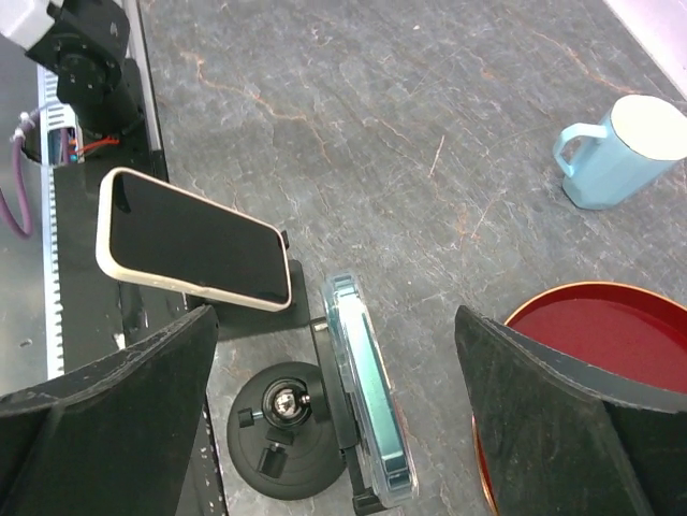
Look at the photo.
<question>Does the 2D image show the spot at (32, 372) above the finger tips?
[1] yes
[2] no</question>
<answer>[2] no</answer>
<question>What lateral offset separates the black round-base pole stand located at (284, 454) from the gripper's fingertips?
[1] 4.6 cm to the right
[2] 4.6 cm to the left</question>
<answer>[2] 4.6 cm to the left</answer>
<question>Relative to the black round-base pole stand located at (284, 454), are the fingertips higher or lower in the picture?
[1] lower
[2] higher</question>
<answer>[2] higher</answer>
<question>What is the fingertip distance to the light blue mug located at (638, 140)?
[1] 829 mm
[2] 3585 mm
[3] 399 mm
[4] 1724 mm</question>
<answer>[3] 399 mm</answer>
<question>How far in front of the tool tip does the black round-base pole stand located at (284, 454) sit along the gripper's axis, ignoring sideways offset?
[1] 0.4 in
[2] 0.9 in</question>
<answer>[2] 0.9 in</answer>
